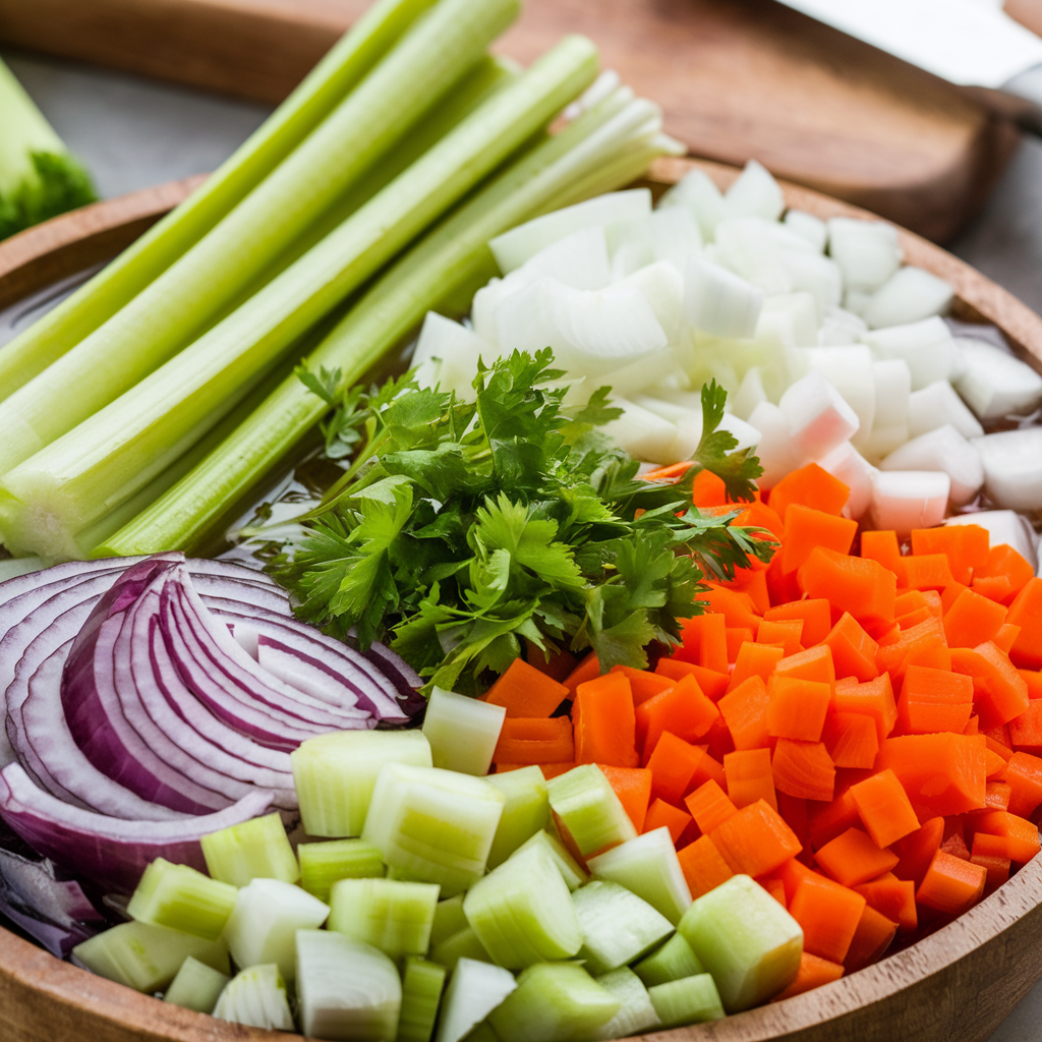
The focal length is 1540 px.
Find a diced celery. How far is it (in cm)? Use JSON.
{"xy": [147, 953], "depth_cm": 23.2}
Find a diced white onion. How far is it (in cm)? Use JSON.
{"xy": [942, 460], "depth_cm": 31.6}
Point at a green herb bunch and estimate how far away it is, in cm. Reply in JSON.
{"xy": [507, 525], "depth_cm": 25.3}
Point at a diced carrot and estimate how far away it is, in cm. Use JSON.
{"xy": [938, 771], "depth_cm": 25.2}
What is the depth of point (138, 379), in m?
0.31
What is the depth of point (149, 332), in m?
0.31
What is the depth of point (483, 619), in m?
0.25
